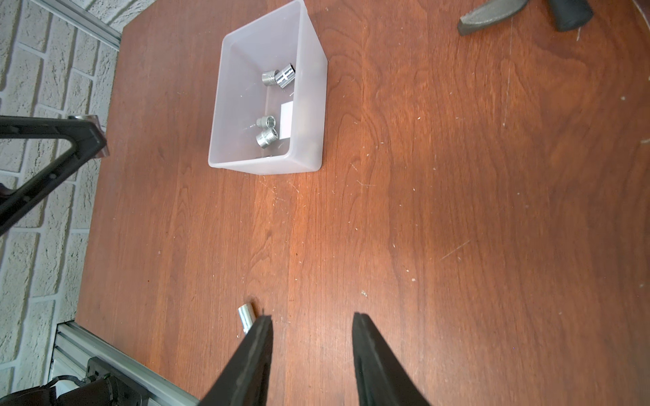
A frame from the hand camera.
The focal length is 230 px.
How far does the storage box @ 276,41 sit to either side of the jaws? left: 4.6 cm
Follow the gripper's pointing line: does it get within 5 cm of the short socket @ 267,137? Reply YES or NO. NO
How far must the jaws travel forward to reach the level of the short socket @ 267,137? about 22.7 cm
